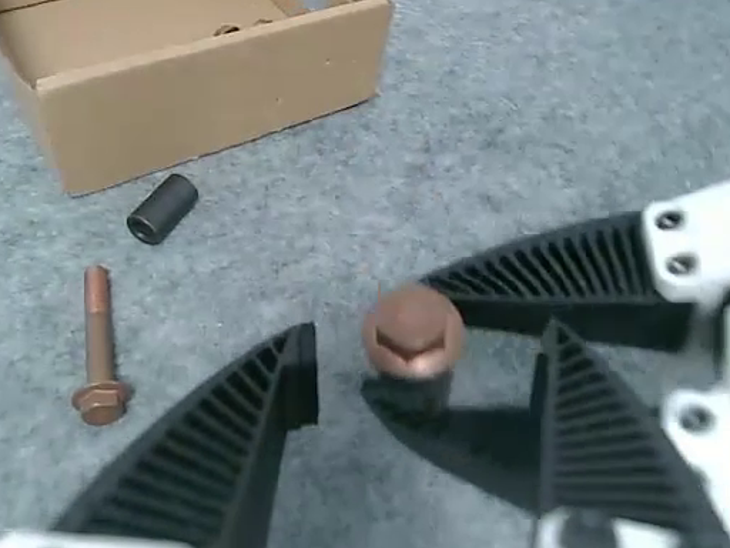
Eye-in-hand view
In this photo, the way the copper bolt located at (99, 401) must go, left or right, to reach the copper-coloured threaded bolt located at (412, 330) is right.
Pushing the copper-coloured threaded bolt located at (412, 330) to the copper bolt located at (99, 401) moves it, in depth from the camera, farther
